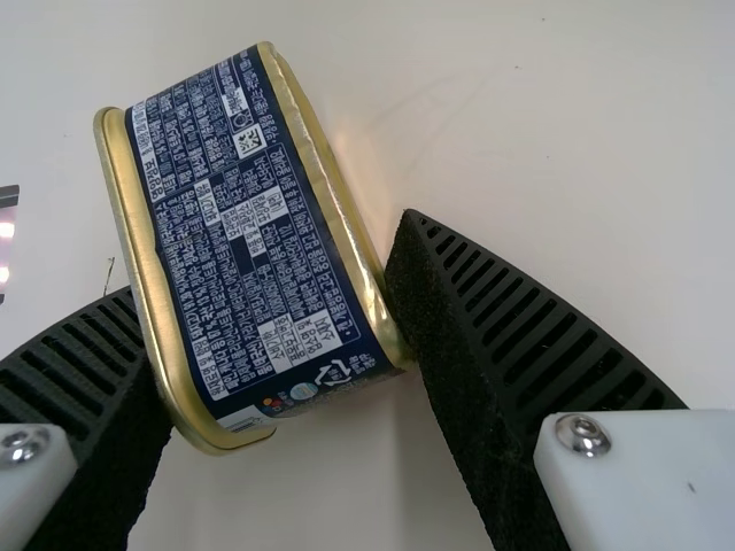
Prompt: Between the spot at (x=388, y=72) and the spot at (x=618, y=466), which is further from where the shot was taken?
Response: the spot at (x=388, y=72)

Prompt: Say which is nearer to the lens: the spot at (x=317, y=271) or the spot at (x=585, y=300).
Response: the spot at (x=317, y=271)

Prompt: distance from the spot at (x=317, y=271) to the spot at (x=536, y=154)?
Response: 8.3 centimeters

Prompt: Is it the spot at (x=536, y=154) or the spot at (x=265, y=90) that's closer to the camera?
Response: the spot at (x=265, y=90)

